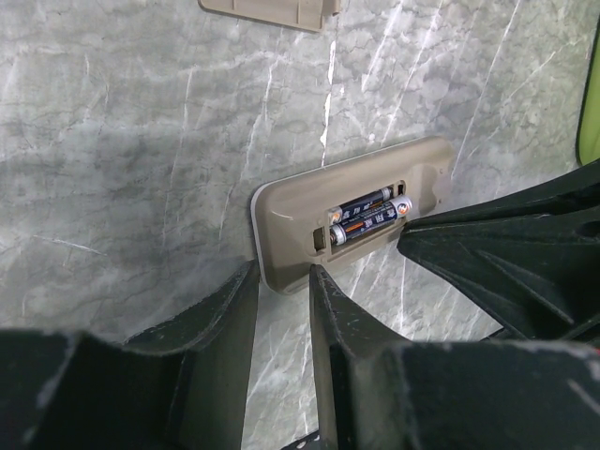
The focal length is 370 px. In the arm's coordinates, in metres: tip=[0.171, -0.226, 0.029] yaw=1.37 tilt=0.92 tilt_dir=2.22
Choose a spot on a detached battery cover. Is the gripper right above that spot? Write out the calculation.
Detached battery cover: pixel (301, 18)
Going straight down, the gripper lands at: (282, 270)
Offset right in the picture ≈ 0.020 m
Offset up in the picture ≈ 0.100 m
Picture right, in the arm's axes = (cos(yaw), sin(yaw)) = (cos(1.37), sin(1.37)) = (0.199, 0.980)
Picture up, in the arm's axes = (-sin(yaw), cos(yaw)) = (-0.980, 0.199)
Move = offset right × picture right + offset up × picture up = 0.020 × (0.199, 0.980) + 0.100 × (-0.980, 0.199) = (-0.094, 0.040) m
Target = tip + move = (0.171, -0.226) + (-0.094, 0.040) = (0.077, -0.186) m
Distance to move = √((-0.094)² + 0.040²) = 0.102 m
Lined up (within 0.02 m)? 0.102 ≥ 0.02, so no
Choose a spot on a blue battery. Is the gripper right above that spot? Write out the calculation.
Blue battery: pixel (395, 208)
Going straight down, the gripper lands at: (282, 270)
Offset right in the picture ≈ 0.062 m
Offset up in the picture ≈ 0.019 m
Picture right, in the arm's axes = (cos(yaw), sin(yaw)) = (cos(1.37), sin(1.37)) = (0.199, 0.980)
Picture up, in the arm's axes = (-sin(yaw), cos(yaw)) = (-0.980, 0.199)
Move = offset right × picture right + offset up × picture up = 0.062 × (0.199, 0.980) + 0.019 × (-0.980, 0.199) = (-0.006, 0.065) m
Target = tip + move = (0.171, -0.226) + (-0.006, 0.065) = (0.165, -0.161) m
Distance to move = √((-0.006)² + 0.065²) = 0.065 m
Lined up (within 0.02 m)? 0.065 ≥ 0.02, so no
